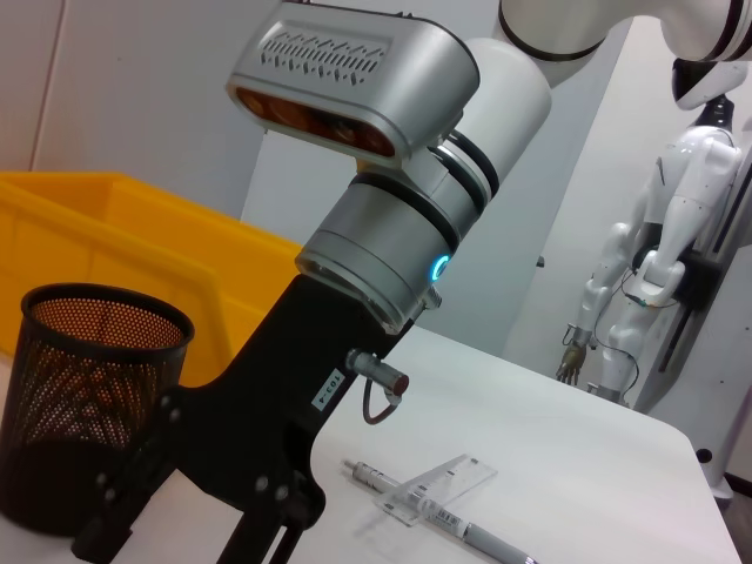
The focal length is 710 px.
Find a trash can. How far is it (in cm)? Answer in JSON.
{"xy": [100, 349], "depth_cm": 32.7}
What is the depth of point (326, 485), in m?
0.471
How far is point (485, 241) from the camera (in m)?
0.953
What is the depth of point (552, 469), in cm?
60.6
